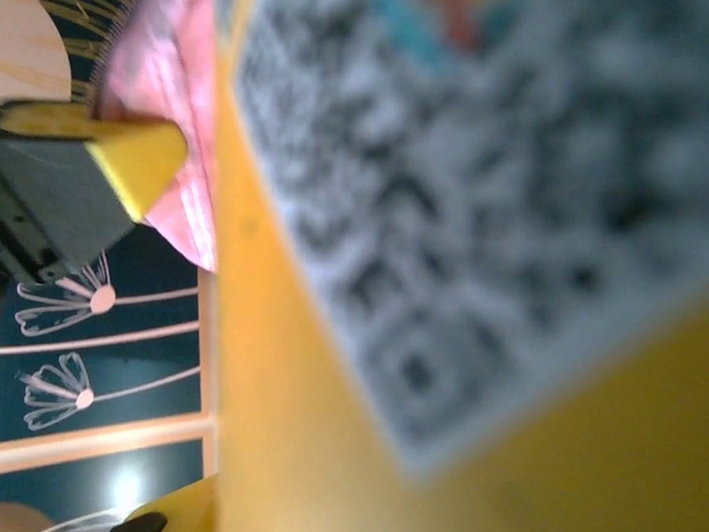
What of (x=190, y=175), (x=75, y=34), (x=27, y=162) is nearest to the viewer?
(x=27, y=162)

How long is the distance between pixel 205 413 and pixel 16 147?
68.3 centimetres

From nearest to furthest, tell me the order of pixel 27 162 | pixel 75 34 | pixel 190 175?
pixel 27 162
pixel 190 175
pixel 75 34

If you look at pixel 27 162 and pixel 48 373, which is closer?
pixel 27 162

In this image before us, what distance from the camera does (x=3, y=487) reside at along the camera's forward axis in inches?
25.61

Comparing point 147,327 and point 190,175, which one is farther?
point 147,327

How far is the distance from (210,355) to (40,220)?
0.621 metres

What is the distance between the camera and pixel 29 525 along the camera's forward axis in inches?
26.09

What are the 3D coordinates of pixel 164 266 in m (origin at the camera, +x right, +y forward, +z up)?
(-0.288, 0.725, -0.001)

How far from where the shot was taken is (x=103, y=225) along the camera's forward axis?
0.189 meters

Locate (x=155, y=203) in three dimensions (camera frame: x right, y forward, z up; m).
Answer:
(-0.081, 0.197, 0.026)

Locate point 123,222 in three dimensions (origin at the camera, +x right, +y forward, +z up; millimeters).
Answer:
(-92, 191, 17)

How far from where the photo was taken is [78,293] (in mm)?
679

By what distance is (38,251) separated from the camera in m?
0.193

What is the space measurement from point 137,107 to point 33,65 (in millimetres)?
590

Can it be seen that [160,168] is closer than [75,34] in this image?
Yes

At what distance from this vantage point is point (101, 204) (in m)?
0.185

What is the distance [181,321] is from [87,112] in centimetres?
58.9

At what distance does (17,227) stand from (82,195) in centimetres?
2.9

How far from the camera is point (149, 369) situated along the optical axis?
731mm

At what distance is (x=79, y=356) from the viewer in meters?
0.687

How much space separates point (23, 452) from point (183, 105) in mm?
693

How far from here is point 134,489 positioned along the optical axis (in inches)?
28.93
